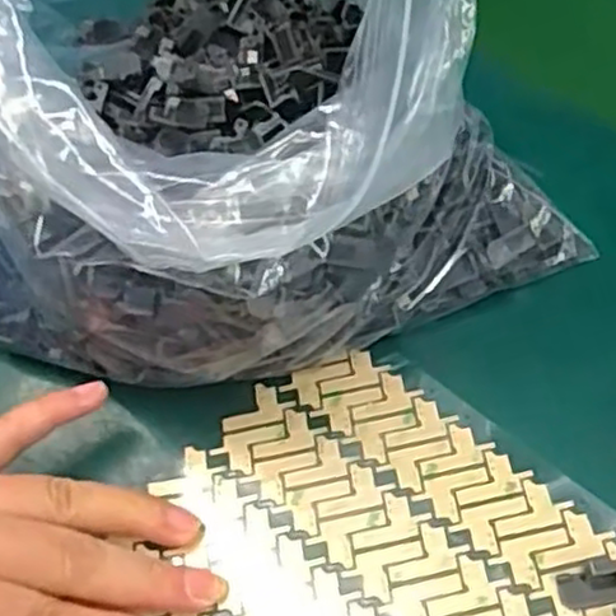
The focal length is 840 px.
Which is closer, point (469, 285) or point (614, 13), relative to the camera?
point (469, 285)

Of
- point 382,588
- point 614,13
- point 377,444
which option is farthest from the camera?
point 614,13

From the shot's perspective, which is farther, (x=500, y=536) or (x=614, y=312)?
(x=614, y=312)

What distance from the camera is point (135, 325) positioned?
27.7 cm

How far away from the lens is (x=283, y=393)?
1.044ft

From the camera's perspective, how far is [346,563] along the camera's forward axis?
0.277 metres

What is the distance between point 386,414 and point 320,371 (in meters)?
0.031

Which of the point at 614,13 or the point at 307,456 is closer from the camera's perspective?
the point at 307,456

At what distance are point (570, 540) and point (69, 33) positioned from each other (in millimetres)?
286

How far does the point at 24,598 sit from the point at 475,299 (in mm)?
180

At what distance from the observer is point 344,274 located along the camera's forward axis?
0.284 metres

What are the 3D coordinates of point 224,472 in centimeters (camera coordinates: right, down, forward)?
(-2.8, 5.8, 30.4)

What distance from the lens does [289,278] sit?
0.278 m

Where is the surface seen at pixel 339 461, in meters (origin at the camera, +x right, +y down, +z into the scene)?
(0.012, 0.054, 0.298)

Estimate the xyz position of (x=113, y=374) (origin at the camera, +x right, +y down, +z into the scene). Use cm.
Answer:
(-6.9, 2.4, 31.9)

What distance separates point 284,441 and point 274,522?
1.17 inches

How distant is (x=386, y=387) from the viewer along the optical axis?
1.024 feet

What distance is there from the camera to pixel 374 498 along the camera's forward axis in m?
0.288

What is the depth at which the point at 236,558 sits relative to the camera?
0.938ft

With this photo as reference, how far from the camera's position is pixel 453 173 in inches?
12.49

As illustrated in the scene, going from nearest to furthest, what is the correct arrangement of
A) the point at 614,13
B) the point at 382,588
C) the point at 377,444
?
the point at 382,588, the point at 377,444, the point at 614,13

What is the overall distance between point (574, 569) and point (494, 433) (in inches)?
2.16

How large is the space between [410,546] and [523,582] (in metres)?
0.038
